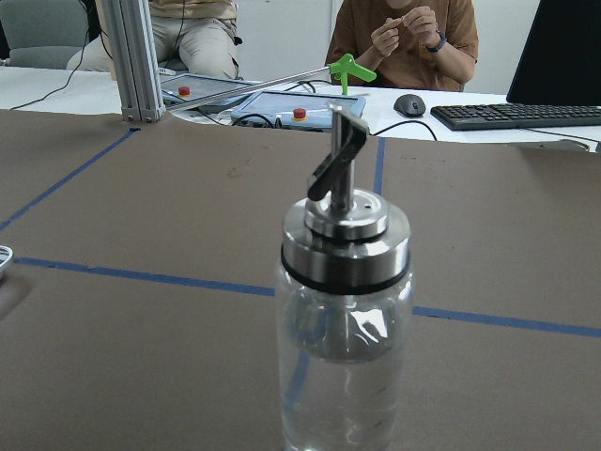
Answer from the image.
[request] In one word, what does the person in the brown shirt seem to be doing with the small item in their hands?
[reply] Holding
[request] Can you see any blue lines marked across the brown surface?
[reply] Yes, several blue lines.
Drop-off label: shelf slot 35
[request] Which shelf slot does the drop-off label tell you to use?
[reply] Slot 35
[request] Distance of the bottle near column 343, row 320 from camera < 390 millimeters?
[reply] Yes
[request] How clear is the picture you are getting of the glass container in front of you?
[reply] It is reasonably clear, though the image is a little soft and grainy.
